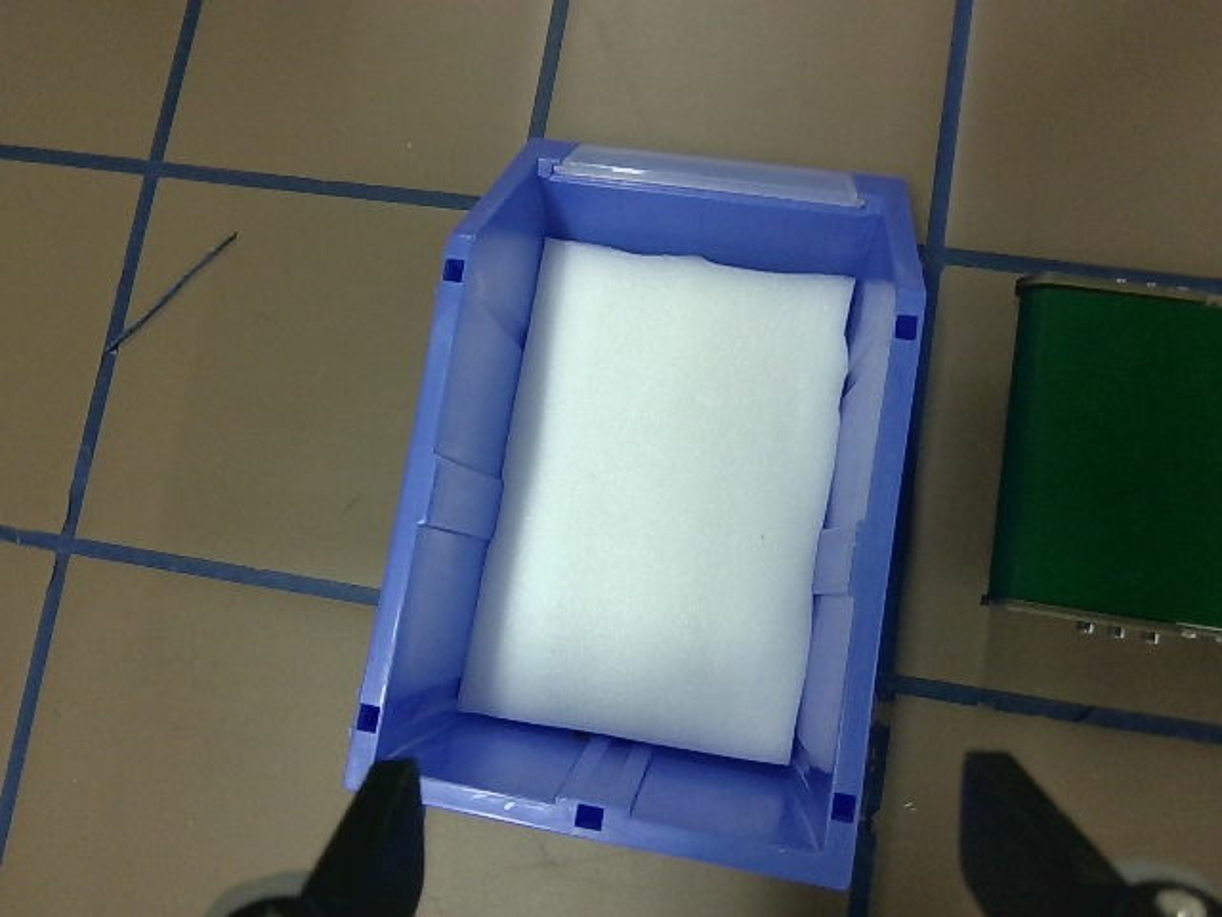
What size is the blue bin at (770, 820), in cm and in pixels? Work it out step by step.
Real span ≈ 33.0 cm
Edges: (596, 838), (687, 160)
Span in the image = √((687 − 596)² + (838 − 160)²) = 684 px
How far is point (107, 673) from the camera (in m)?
0.518
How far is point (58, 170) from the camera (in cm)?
56.7
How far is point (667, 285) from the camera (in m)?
0.483
